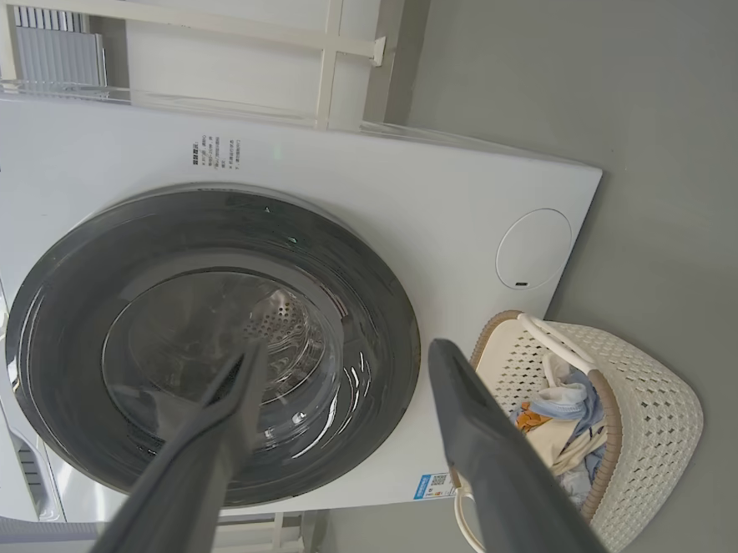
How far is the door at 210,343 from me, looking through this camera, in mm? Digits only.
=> 514
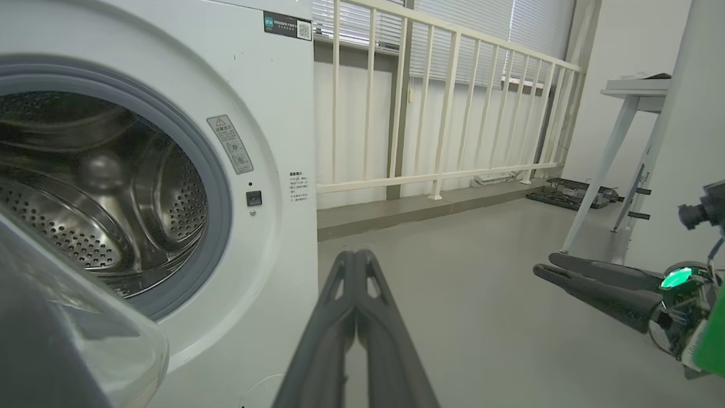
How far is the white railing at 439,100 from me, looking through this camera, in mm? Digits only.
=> 1585
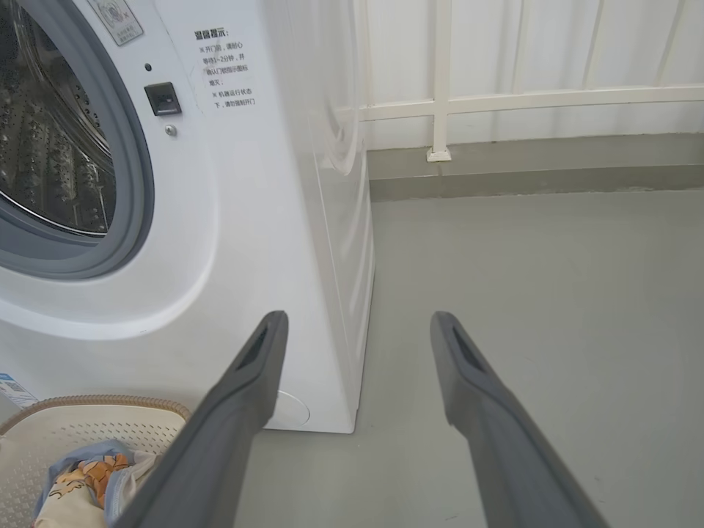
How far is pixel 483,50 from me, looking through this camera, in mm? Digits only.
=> 903
